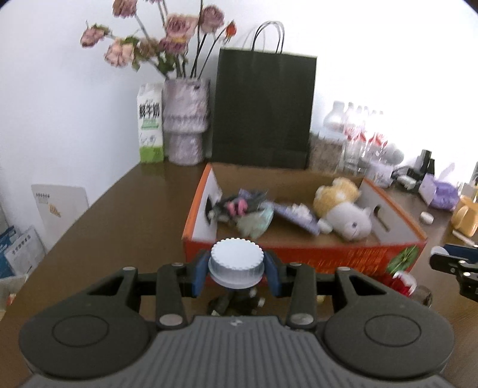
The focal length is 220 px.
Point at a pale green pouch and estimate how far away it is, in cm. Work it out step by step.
Location: (257, 219)
Opposite edges: (239, 232), (272, 217)
Size in the image = √((272 - 239)² + (232 - 217)²) = 36 px
Real size ≈ 5.4 cm
Distance = focal length · real size / size in the image = 220 · 5.4 / 36 = 33.0 cm
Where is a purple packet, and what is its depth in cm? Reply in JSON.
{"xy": [296, 216], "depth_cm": 34.1}
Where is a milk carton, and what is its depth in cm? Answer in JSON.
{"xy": [151, 125], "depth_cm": 57.8}
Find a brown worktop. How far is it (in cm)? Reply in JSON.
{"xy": [119, 215], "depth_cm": 37.5}
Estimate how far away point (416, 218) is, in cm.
42.0
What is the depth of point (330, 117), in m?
0.634
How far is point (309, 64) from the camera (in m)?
0.465
